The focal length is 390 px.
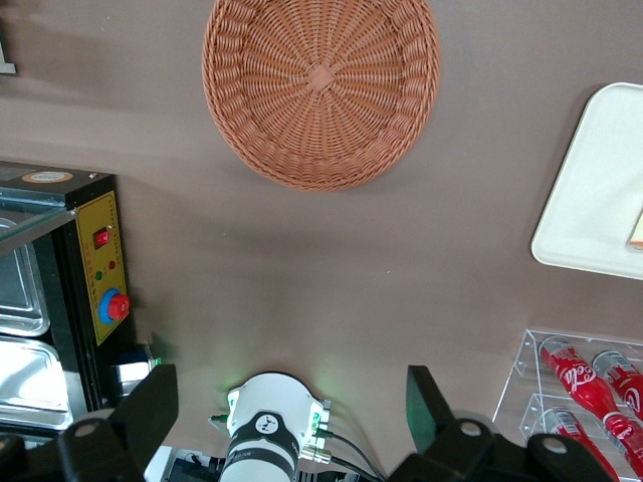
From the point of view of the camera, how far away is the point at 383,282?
2.130 ft

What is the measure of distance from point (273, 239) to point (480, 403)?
0.502m

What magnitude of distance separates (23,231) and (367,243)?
44.7cm

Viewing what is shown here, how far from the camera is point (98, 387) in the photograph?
2.100 ft

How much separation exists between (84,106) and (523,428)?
0.945m

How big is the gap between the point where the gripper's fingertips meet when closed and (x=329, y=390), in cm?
63.2

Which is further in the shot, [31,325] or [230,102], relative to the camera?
[31,325]

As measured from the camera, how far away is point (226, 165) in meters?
0.587

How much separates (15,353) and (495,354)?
2.716 ft

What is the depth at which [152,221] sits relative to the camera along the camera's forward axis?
63.3 cm

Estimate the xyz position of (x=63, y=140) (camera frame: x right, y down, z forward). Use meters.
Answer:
(-0.396, -0.162, 0.588)

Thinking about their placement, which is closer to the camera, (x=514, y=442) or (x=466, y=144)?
(x=466, y=144)

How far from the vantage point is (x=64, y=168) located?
0.606 m

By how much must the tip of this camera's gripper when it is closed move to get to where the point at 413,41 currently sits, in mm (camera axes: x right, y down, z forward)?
(122, -304, 313)

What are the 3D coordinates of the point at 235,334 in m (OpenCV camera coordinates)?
(-0.163, 0.163, 0.715)

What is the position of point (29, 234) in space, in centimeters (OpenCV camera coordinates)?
(-33.6, -1.3, 44.1)

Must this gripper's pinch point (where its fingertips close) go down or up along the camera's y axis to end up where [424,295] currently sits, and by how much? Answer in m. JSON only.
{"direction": "down", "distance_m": 0.031}

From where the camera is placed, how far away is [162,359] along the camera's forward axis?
2.466 ft

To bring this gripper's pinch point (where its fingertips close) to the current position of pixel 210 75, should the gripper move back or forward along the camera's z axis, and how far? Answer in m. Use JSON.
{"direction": "forward", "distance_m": 0.324}

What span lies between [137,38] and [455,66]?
430 millimetres

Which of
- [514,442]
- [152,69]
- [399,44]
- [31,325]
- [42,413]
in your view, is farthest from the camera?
[514,442]

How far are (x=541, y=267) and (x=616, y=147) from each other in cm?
19.9

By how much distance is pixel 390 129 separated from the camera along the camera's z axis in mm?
531

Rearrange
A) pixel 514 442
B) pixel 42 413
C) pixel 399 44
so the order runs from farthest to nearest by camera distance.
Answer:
pixel 514 442 → pixel 42 413 → pixel 399 44

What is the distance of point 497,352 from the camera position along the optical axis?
2.265 ft

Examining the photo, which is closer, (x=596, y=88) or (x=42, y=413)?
(x=596, y=88)

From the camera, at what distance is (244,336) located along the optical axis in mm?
715
